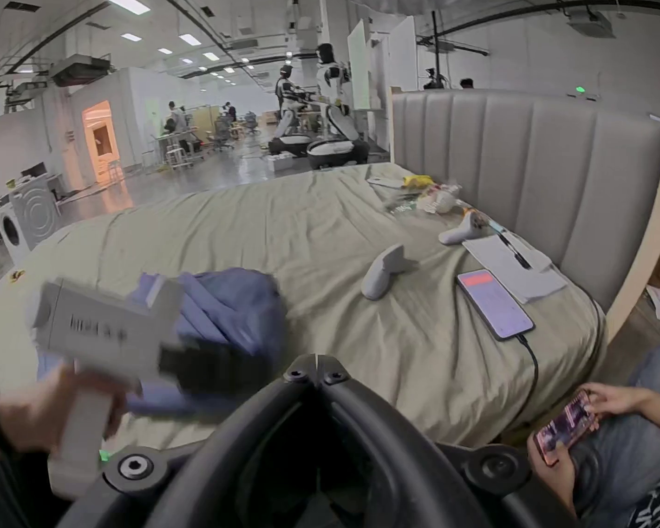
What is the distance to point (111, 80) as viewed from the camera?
4111 millimetres

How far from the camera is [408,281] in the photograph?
46.8 cm

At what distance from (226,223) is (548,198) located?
33.46 inches

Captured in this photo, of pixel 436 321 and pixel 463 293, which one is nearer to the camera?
pixel 436 321

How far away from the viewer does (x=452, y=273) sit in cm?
46.8

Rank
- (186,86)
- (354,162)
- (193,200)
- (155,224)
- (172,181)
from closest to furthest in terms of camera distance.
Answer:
(155,224)
(193,200)
(354,162)
(172,181)
(186,86)

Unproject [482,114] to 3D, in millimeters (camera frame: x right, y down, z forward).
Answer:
(413, -388, 552)

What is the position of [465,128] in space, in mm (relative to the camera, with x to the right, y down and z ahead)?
(401, -387, 638)

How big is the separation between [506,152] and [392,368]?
0.57 metres

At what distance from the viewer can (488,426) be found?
0.26 metres

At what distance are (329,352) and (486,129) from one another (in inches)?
26.00

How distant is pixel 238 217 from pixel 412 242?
0.52 meters

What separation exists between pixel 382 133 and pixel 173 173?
4.05 metres

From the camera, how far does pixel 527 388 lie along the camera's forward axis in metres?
0.26

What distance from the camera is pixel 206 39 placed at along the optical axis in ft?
16.22

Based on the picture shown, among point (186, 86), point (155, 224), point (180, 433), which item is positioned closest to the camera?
point (180, 433)

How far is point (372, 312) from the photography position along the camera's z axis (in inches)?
16.21

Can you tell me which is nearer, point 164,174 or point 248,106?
point 164,174

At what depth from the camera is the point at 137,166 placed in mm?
5497

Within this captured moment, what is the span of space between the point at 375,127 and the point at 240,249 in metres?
4.23

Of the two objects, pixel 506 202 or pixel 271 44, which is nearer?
pixel 506 202

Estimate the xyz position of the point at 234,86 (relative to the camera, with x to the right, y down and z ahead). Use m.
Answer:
(-2.657, -4.959, 5.926)

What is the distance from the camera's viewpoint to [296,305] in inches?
17.17
